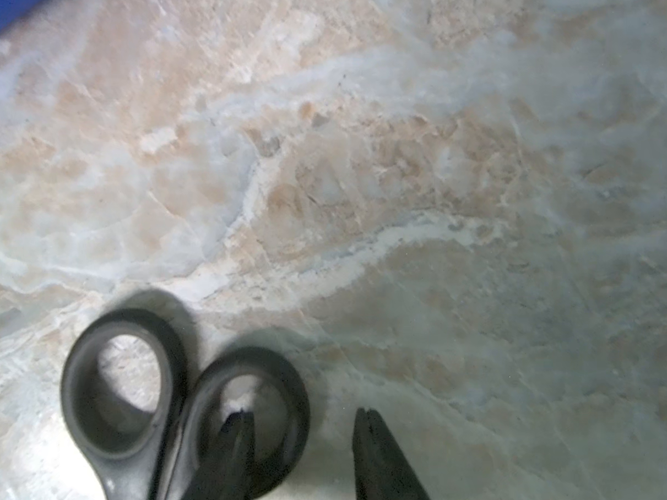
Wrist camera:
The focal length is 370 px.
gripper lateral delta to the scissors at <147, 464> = Left 3.8 centimetres
